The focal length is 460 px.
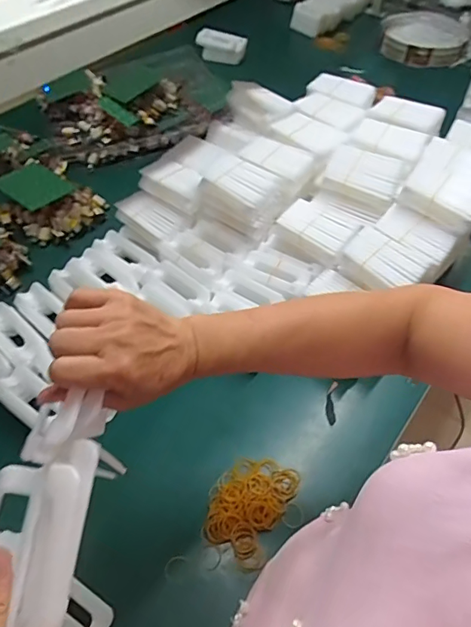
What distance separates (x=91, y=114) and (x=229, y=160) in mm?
511

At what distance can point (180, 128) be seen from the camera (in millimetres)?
1140

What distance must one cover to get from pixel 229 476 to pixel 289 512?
0.297 feet

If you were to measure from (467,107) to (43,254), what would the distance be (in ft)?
3.026

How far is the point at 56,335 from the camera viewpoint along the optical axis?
1.043 feet

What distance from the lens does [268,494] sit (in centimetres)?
60.3

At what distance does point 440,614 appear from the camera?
201 mm

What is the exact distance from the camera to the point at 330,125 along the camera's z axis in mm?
844

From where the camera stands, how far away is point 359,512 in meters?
0.273

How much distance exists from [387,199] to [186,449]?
1.622ft

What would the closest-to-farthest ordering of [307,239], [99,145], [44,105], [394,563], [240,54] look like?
[394,563], [307,239], [99,145], [44,105], [240,54]

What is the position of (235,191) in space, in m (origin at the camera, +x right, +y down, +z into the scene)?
(0.000, -0.197, 0.751)

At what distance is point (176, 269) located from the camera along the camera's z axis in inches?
30.82

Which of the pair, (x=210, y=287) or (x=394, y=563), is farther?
(x=210, y=287)

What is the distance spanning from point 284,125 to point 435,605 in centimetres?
78.9

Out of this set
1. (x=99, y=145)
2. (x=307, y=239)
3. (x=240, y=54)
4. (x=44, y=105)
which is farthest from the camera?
(x=240, y=54)

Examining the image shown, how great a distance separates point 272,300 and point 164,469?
0.302 meters

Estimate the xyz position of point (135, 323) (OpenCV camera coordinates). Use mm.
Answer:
(-71, 7, 328)

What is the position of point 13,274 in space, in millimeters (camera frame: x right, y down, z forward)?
(-407, -72, 851)

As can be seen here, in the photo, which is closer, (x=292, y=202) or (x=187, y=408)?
(x=187, y=408)

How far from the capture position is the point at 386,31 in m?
1.628

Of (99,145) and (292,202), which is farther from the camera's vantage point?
(99,145)

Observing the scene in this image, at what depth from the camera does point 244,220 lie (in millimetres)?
779
